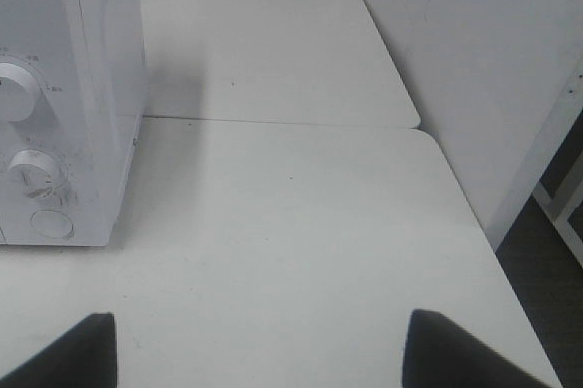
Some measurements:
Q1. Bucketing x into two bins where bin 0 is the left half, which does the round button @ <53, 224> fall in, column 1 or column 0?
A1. column 0

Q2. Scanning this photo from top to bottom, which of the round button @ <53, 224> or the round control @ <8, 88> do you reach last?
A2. the round button

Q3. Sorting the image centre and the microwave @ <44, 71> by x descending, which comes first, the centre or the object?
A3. the centre

